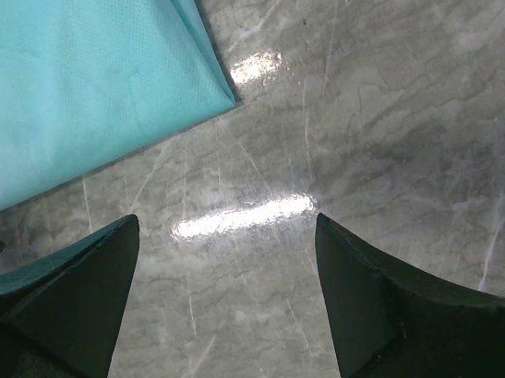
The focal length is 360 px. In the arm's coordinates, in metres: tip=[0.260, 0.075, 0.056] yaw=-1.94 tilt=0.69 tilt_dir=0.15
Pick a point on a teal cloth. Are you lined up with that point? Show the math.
Teal cloth: at (74, 62)
Where the gripper would land if it went straight down: (264, 190)
Offset right in the image ≈ -0.090 m
Offset up in the image ≈ 0.065 m
Image right, in the arm's axes = (cos(yaw), sin(yaw)) = (cos(-1.94), sin(-1.94)) = (-0.361, -0.933)
Image up, in the arm's axes = (-sin(yaw), cos(yaw)) = (0.933, -0.361)
Move = offset right * image right + offset up * image up = -0.090 * (-0.361, -0.933) + 0.065 * (0.933, -0.361) = (0.093, 0.061) m
Target = tip + move = (0.260, 0.075) + (0.093, 0.061) = (0.353, 0.136) m
Distance to move = sqrt(0.093^2 + 0.061^2) = 0.111 m
Lined up (within 0.02 m)? 0.111 >= 0.02, so no
